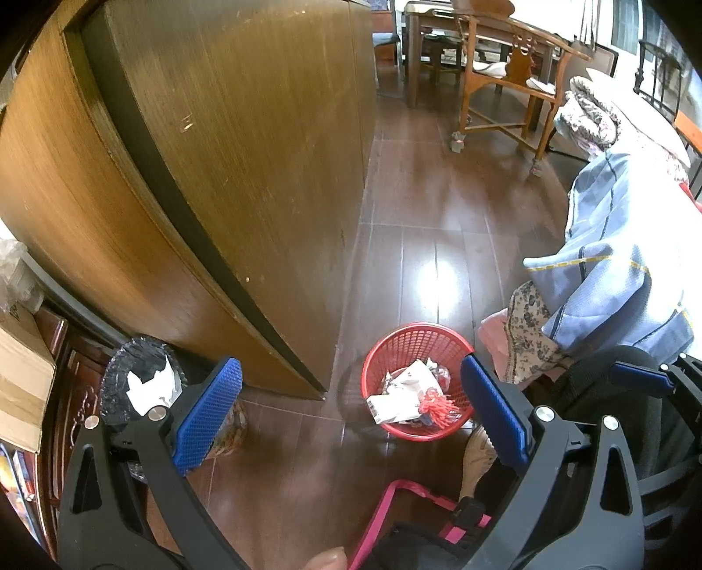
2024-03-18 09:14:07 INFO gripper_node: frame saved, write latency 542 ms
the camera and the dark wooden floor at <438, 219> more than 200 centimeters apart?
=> no
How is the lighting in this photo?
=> The room is fairly well lit, with a bright reflection on the floor and washed-out areas at the upper right.
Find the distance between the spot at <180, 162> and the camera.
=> about 10.0 centimeters
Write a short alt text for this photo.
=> A two-fingered gripper with blue pads is held above a dark, shiny floor in a cluttered room.
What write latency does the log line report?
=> 542 ms
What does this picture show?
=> It shows an indoor room seen from above a gripper, with wooden furniture, bedding on the right and containers of rubbish on the floor.
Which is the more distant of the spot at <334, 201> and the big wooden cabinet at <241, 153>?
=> the spot at <334, 201>
